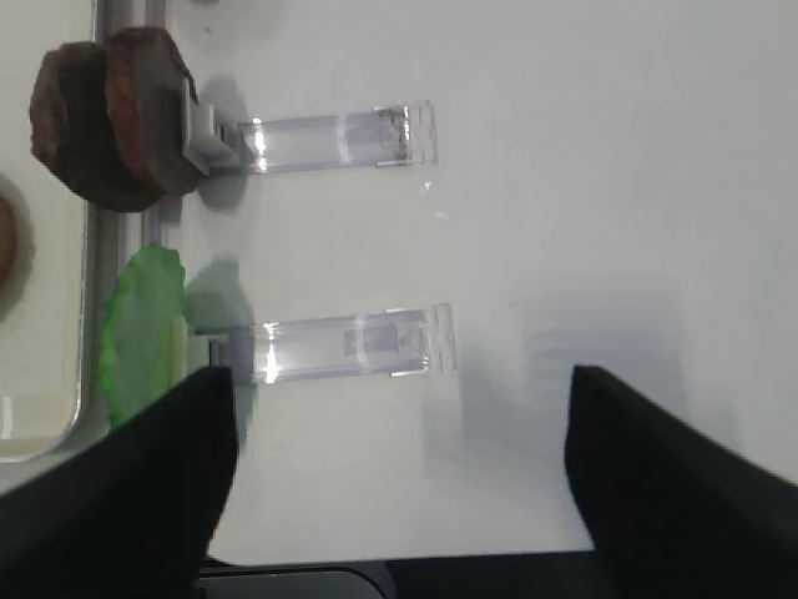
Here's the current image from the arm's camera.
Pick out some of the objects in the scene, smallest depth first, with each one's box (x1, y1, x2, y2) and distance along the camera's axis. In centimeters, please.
- brown meat patty: [106, 27, 202, 195]; 29.3 cm
- brown meat patty: [29, 42, 162, 212]; 29.5 cm
- clear plastic holder: [188, 303, 456, 384]; 34.9 cm
- white tray: [0, 0, 94, 463]; 36.4 cm
- clear plastic holder: [183, 82, 436, 176]; 37.1 cm

